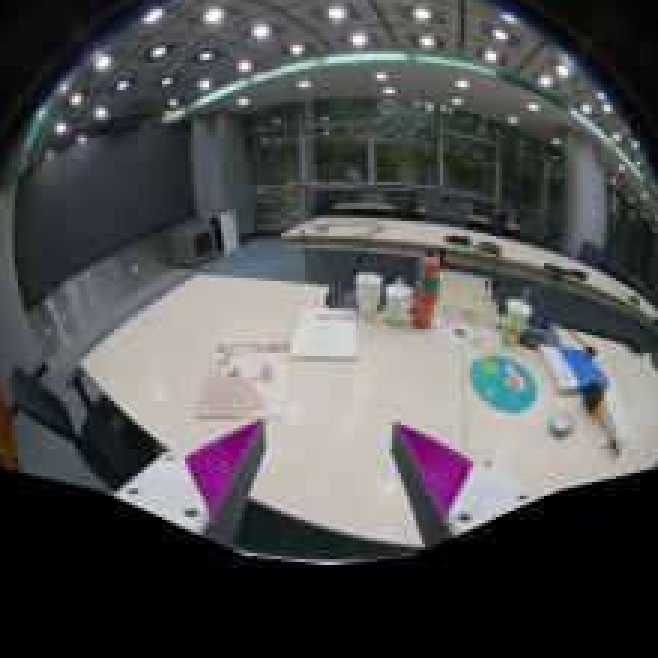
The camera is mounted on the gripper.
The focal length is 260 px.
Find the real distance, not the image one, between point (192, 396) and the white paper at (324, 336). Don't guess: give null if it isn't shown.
40.9 cm

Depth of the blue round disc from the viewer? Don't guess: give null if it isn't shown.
57.4 cm

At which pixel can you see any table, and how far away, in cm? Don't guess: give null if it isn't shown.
(354, 414), 53.8 cm

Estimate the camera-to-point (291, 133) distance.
418.7 cm

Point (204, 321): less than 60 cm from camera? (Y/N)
N

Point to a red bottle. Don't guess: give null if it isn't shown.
(426, 291)

